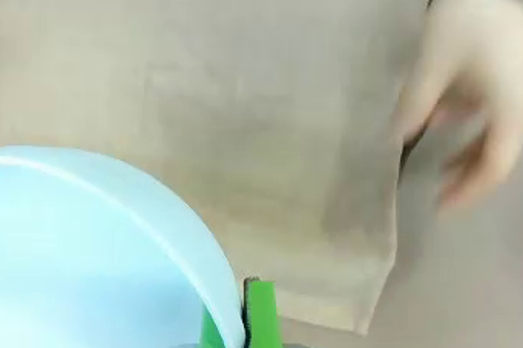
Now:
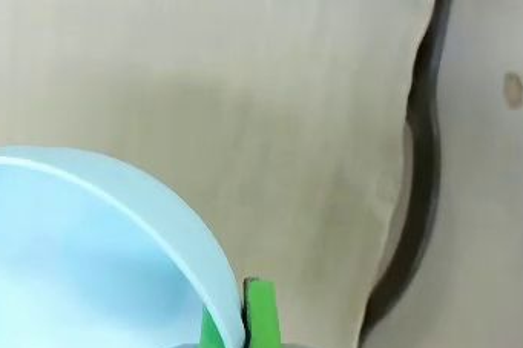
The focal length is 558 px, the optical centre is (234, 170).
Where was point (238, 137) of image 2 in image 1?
[318, 32]
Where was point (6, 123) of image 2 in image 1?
[149, 28]
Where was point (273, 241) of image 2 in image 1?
[340, 102]
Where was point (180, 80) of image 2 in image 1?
out of view
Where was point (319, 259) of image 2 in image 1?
[371, 113]
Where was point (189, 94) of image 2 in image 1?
[286, 5]
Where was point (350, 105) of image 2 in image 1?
[389, 11]
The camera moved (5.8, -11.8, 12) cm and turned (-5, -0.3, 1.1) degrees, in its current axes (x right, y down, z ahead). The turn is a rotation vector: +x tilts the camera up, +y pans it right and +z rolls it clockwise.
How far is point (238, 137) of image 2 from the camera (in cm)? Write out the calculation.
In image 1: (318, 32)
Lens distortion: small
Without the rotation = (318, 32) rotated by (5, 0.3, -1.1) degrees = (320, -23)
Shift in y = -23 − 137 = -160 px
Pixels from centre = -23 − 170 = -193 px
Depth = (focal length × move down − pixels from centre × move ahead) ÷ shift = (558 × (-11.8) − (-193) × 12) ÷ (-160) = (-6584.4 − (-2316)) ÷ (-160) = -4268.4 ÷ (-160) = 26.7 cm
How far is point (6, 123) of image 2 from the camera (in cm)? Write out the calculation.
In image 1: (149, 28)
Lens distortion: too large to triangulate
Depth ≈ 28.5 cm
